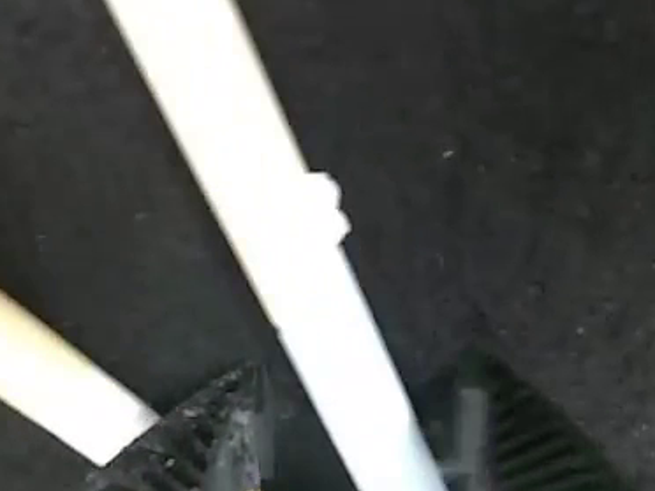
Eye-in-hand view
Input: depth of the spot at (x=358, y=351) relative to the spot at (x=532, y=474), how much more
Reply in plain English.
Output: Something like 2.4 centimetres.
Input: How much further from the lens than the spot at (x=515, y=453) is the spot at (x=391, y=321)? Reply in plain English.
Output: By about 2.0 centimetres.
Input: how far the spot at (x=391, y=321) from the white pen seen at (x=224, y=102)
Reply in plain English.
Output: They're about 4.1 centimetres apart.
Input: The spot at (x=347, y=454) from the spot at (x=189, y=335), distance? Reply in plain English.
Output: roughly 3.2 centimetres
